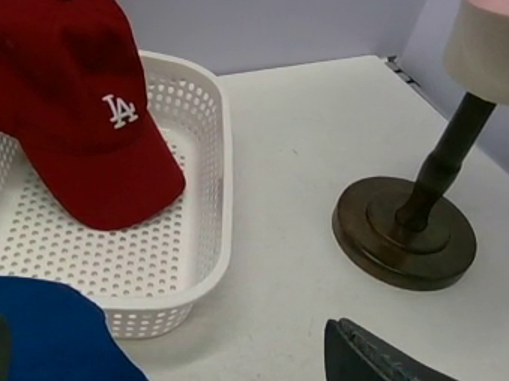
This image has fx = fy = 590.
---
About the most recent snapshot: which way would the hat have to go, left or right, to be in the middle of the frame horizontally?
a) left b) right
b
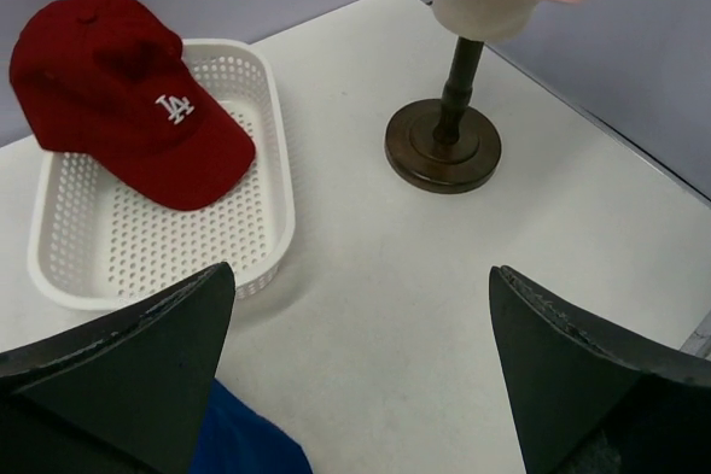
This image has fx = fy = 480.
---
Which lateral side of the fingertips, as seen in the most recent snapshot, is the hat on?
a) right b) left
b
